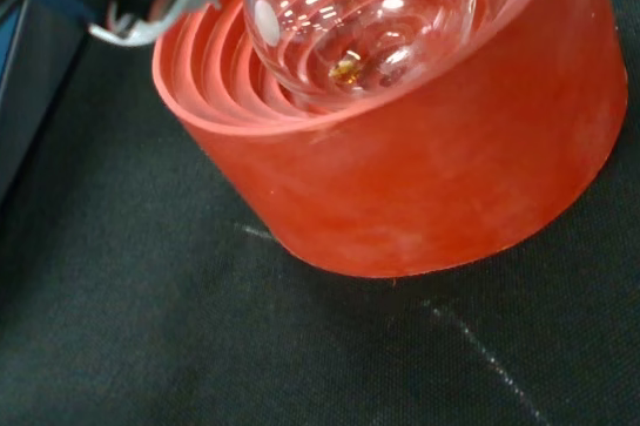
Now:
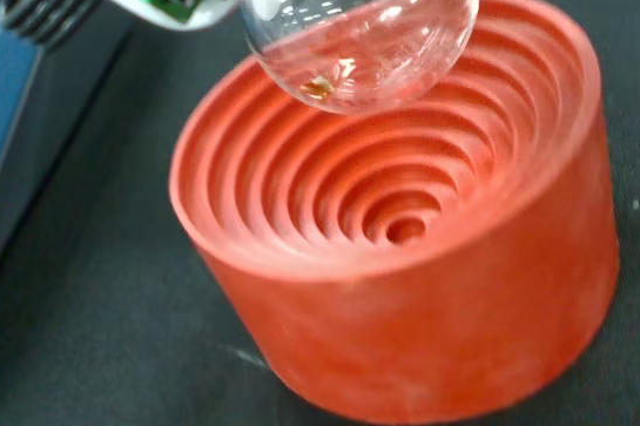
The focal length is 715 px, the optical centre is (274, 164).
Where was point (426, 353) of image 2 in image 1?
[413, 200]
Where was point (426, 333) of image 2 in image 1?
[409, 178]
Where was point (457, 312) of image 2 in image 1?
[438, 153]
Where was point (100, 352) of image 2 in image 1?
[117, 241]
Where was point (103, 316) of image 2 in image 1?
[119, 208]
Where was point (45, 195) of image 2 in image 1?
[61, 102]
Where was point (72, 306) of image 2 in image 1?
[90, 202]
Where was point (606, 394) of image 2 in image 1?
[609, 229]
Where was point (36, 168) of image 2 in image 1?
[48, 75]
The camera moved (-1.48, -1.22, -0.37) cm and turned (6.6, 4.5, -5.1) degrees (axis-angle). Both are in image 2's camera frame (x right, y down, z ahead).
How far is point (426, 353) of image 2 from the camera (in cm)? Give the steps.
In image 1: (413, 200)
Lens distortion: small
With the camera's turn undone = (413, 200) rotated by (-6.6, -4.5, 5.1) degrees = (350, 292)
Parallax in x = 350 − 426 = -76 px
Pixels from centre = 350 − 274 = 76 px
Depth = (focal length × move right − pixels from centre × move ahead) / parallax = (715 × (-1.48) − 76 × (-0.37)) / (-76) = (-1058.2 − (-28.12)) / (-76) = -1030.08 / (-76) = 13.6 cm
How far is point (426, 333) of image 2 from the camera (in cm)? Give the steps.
In image 1: (409, 178)
Lens distortion: small
With the camera's turn undone = (409, 178) rotated by (-6.6, -4.5, 5.1) degrees = (347, 270)
Parallax in x = 347 − 426 = -79 px
Pixels from centre = 347 − 274 = 73 px
Depth = (focal length × move right − pixels from centre × move ahead) / parallax = (715 × (-1.48) − 73 × (-0.37)) / (-79) = (-1058.2 − (-27.01)) / (-79) = -1031.19 / (-79) = 13.1 cm
